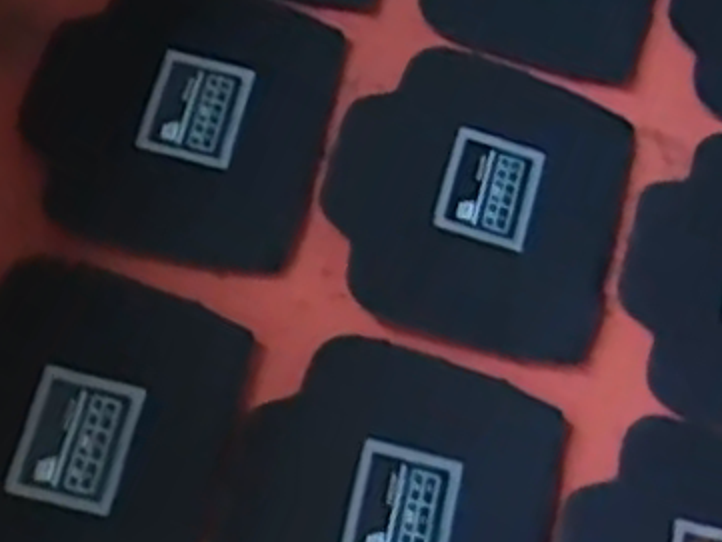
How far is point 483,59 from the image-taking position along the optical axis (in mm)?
527

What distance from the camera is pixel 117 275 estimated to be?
1.526 feet

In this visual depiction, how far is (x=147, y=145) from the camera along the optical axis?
490 mm

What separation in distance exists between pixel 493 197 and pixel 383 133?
5.4 cm

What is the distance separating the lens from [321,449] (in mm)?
450

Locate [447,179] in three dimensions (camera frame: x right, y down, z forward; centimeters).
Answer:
(3.6, -3.9, 50.1)

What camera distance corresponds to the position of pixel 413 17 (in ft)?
1.755

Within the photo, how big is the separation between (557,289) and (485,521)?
100 mm

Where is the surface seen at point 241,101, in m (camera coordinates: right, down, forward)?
(-0.050, -0.072, 0.503)

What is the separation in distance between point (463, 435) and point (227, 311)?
0.103m

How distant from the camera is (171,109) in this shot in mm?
500

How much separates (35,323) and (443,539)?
0.564 ft

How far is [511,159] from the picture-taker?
1.672ft

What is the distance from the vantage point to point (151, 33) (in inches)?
20.15

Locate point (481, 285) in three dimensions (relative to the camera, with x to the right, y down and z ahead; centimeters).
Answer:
(4.9, 0.5, 48.8)

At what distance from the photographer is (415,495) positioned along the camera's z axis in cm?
44.9
